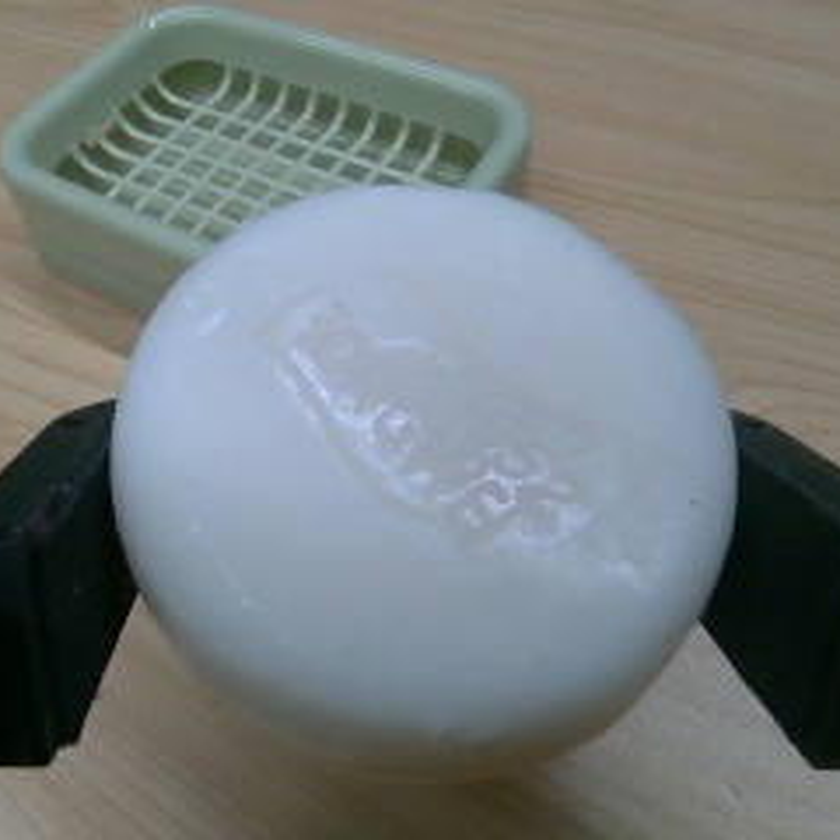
Placing a thin print of this photo face up on a lightbox and looking down, which side would the pale green dish near (232, 113) appear on: left or right? left
Would you need to add to the pale green dish near (232, 113)'s x-coordinate to reach the centre's x? yes
